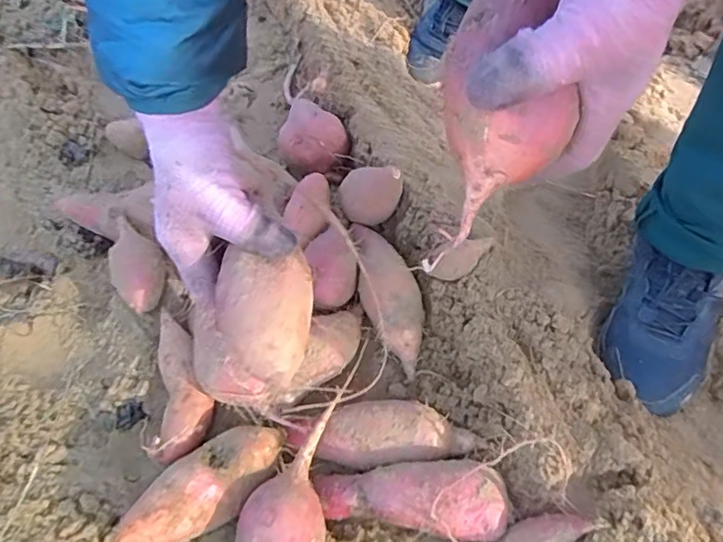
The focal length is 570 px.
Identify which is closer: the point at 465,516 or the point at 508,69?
the point at 508,69

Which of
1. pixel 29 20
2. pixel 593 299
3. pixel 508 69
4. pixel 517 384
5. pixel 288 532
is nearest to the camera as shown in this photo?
pixel 508 69

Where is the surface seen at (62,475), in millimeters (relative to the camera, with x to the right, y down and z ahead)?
(-217, 148, 423)

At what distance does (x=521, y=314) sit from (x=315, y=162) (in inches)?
11.10

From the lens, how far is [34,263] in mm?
565

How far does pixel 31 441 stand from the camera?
1.430ft

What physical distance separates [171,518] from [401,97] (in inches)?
19.80

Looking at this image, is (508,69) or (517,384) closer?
(508,69)

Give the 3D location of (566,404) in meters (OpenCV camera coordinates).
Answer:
(0.159, 0.104, 0.431)

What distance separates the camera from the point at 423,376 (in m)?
0.487

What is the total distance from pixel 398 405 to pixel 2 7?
0.734 m

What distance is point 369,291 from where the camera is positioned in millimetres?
498

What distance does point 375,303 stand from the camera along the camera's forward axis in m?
0.489

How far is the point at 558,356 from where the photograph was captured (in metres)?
0.451

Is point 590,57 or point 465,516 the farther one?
point 465,516

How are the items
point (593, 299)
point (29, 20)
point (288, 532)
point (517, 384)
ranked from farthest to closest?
point (29, 20) → point (593, 299) → point (517, 384) → point (288, 532)

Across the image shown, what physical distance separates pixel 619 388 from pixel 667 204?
0.163 m

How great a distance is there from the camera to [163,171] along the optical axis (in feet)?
1.203

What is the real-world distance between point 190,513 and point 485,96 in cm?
32.1

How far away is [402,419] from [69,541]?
0.244 m

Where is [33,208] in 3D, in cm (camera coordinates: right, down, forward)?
(-34.2, -6.6, 61.2)

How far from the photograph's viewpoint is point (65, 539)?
0.397m

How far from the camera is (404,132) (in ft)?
2.090
